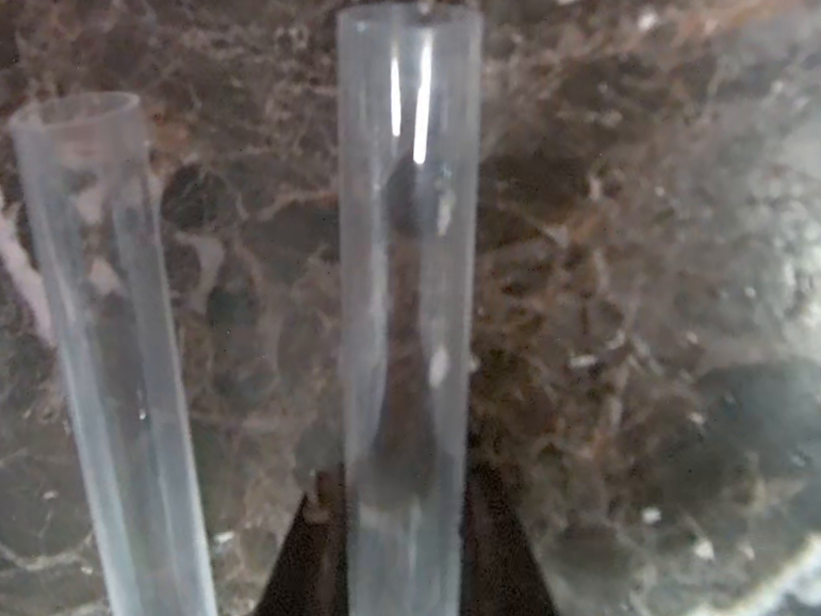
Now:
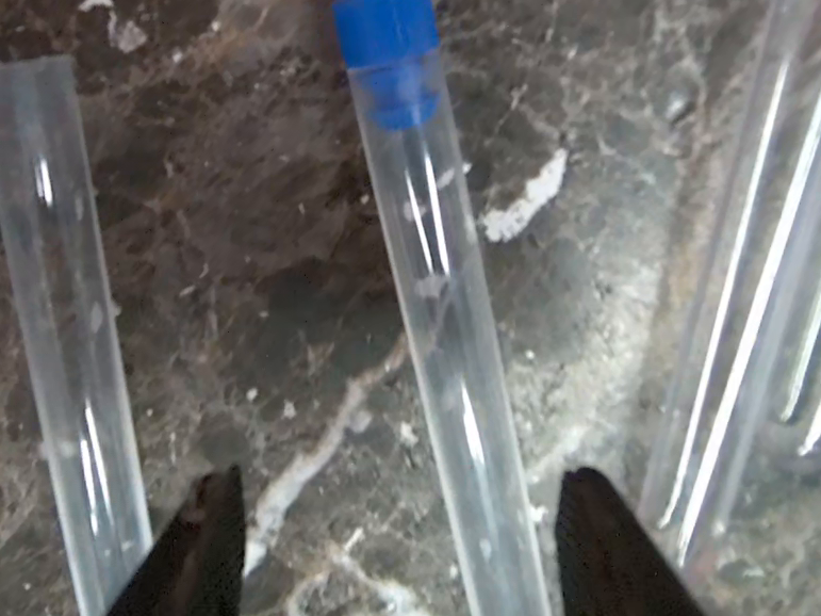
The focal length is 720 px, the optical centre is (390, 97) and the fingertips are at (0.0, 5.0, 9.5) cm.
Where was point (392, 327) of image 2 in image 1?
out of view
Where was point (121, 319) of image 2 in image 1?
[477, 377]
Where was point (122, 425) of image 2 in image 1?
[448, 505]
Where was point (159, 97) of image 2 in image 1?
[603, 79]
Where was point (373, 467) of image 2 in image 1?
out of view
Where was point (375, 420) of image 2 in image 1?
out of view
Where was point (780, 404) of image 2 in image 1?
out of view
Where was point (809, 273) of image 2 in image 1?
out of view
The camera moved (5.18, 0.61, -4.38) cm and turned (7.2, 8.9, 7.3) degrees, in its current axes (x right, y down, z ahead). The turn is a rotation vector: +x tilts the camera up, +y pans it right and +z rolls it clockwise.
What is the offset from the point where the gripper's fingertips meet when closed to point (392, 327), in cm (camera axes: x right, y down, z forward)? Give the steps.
Match in image 1: out of view, so can't triangulate
Depth ~ 12.9 cm
Right of the camera ~ 0.0 cm
Down from the camera ~ 3.9 cm
Offset = (right, down, depth) - fingertips = (0.0, 3.9, 12.9) - (0.0, 5.0, 9.5) = (0.0, -1.1, 3.4) cm
Is that point where the fingertips would close? no
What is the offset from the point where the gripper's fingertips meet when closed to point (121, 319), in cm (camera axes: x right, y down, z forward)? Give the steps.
Match in image 1: (477, 377)
Lens distortion: small
Corrected for the turn = (477, 377) rotated by (-7.2, -8.9, -7.3) degrees = (409, 476)
Parallax in x = 409 - 121 = 288 px
Pixels from centre = 409 - 390 = 19 px
Depth = (focal length * move right - pixels from centre * move ahead) / parallax = (720 * 5.18 - 19 * (-4.38)) / 288 = (3729.6 - (-83.22)) / 288 = 3812.82 / 288 = 13.2 cm
Right of the camera ~ -4.9 cm
Down from the camera ~ 3.8 cm
Offset = (right, down, depth) - fingertips = (-4.9, 3.8, 13.2) - (0.0, 5.0, 9.5) = (-4.9, -1.2, 3.7) cm
Is that point where the fingertips would close? no
